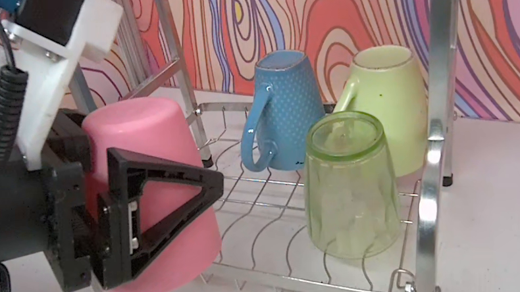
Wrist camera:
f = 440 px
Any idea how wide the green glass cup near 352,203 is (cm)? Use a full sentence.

A grasp on the green glass cup near 352,203 requires a jaw opening of about 6.9 cm.

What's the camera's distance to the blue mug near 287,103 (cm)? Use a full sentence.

Looking through the camera, the blue mug near 287,103 is about 44.4 cm away.

